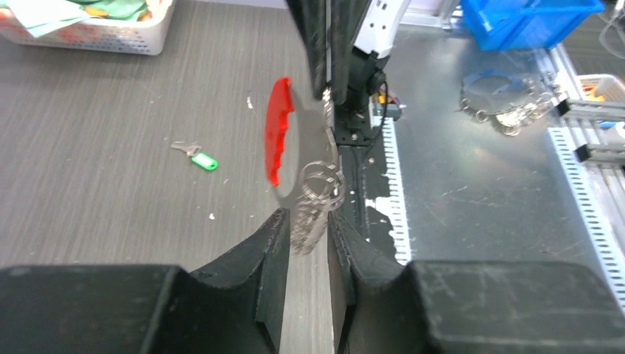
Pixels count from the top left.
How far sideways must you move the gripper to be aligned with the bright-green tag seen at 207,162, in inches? Left 6.9 inches
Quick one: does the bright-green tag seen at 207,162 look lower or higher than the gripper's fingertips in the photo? Higher
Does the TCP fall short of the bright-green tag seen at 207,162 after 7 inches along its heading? Yes
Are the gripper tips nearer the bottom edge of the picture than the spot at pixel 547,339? No
